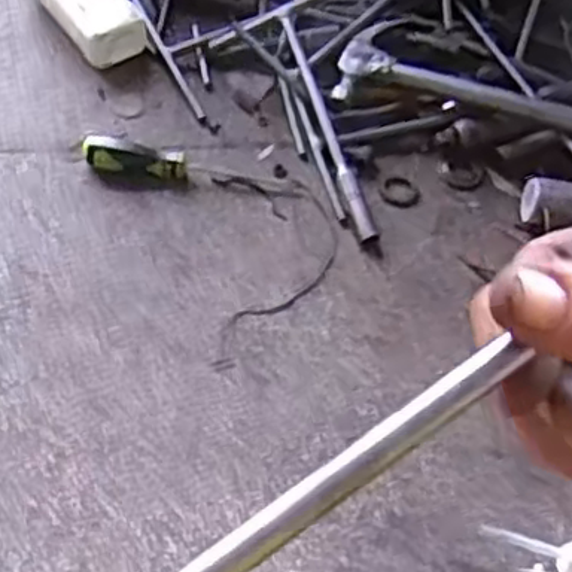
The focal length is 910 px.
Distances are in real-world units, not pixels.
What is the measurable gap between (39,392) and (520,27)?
766mm

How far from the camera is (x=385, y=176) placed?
1.032 metres

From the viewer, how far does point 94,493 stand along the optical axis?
2.483 ft

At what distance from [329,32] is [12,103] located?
37.3cm

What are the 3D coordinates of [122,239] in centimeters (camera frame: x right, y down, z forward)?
(-16.6, -4.8, 91.9)

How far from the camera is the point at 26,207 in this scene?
3.052 ft

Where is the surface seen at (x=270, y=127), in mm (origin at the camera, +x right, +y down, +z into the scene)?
(-19, -178, 1037)

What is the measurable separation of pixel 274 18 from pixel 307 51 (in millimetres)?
60

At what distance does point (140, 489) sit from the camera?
0.766 m

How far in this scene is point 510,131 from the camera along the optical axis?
105.4cm

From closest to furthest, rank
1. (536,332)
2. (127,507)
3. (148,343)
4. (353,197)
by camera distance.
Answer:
(536,332), (127,507), (148,343), (353,197)

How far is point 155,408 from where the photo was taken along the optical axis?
2.666 ft

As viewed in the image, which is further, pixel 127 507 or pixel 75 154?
pixel 75 154

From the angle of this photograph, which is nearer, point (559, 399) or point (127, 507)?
point (559, 399)

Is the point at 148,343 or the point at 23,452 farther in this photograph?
the point at 148,343

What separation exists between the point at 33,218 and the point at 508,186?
1.672ft

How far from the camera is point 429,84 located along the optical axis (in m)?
1.042

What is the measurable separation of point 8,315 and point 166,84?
354mm

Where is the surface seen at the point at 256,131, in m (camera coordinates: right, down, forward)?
(-0.034, -0.172, 1.030)

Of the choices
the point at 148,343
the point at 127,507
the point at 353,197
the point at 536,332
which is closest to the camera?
the point at 536,332

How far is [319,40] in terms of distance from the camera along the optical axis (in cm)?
107.5

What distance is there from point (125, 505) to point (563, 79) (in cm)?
71.4

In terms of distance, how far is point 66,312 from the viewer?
0.860 metres
